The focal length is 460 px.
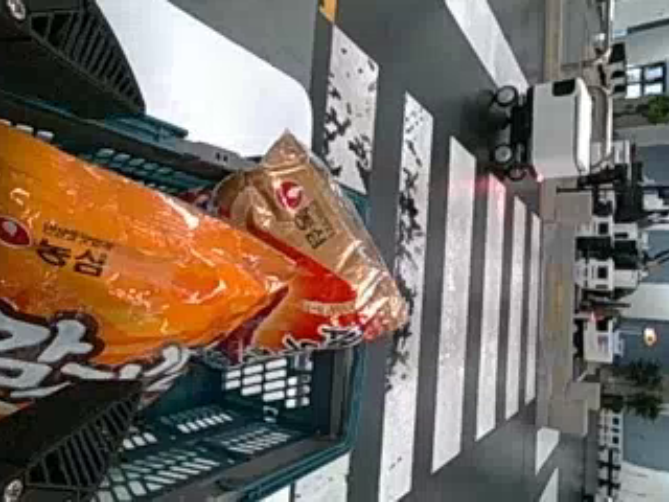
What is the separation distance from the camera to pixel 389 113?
7.771 feet

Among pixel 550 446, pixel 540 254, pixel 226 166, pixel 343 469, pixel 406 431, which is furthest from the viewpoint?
pixel 550 446

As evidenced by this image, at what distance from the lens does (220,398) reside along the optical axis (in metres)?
0.418

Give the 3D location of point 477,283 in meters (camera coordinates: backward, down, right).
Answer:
(-3.685, 0.259, 1.140)

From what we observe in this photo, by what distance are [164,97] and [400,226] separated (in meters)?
2.166

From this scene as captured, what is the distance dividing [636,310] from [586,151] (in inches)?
401.61

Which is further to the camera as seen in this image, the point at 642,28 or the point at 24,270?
the point at 642,28

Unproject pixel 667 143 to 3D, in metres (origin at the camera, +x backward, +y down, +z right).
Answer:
(-12.045, -2.799, 8.626)

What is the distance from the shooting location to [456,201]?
10.604 feet

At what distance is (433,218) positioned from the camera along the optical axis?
289.3 cm

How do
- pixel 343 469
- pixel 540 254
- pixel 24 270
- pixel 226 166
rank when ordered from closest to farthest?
pixel 24 270 → pixel 226 166 → pixel 343 469 → pixel 540 254

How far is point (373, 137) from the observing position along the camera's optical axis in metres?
2.231

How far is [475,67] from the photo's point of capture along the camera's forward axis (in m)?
3.587

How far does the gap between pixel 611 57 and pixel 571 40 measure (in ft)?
19.313

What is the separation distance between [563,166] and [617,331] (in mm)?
5849

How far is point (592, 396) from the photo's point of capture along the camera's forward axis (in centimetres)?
700.3

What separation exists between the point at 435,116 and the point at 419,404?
178.9 cm

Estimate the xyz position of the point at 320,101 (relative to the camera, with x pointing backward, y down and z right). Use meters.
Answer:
(-1.861, -0.616, -0.058)

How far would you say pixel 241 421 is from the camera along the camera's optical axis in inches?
15.04

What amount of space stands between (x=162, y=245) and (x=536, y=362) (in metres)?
6.277

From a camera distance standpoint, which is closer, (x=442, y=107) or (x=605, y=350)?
(x=442, y=107)

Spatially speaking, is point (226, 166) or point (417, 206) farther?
point (417, 206)

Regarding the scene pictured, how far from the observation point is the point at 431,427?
2.914m
